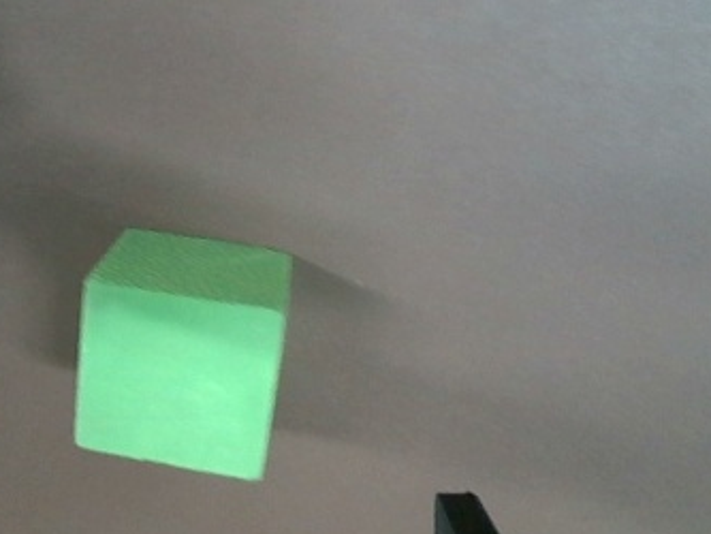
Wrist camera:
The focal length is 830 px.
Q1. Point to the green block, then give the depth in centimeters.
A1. (178,353), 24.9 cm

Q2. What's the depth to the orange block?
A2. not in the image

